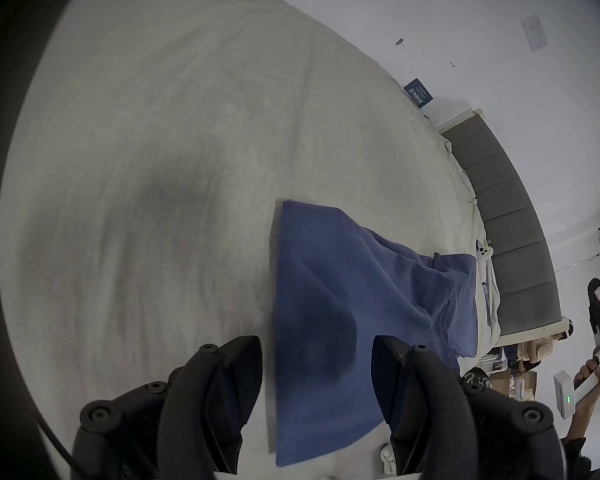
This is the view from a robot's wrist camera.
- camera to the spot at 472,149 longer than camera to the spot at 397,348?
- Yes
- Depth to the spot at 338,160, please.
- 8.2 in
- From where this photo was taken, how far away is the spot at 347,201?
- 7.7 in
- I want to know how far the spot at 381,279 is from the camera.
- 6.7 in
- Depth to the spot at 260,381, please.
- 3.9 in
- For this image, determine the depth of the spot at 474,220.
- 24.9 in
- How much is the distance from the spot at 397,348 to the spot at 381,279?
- 3.5 in
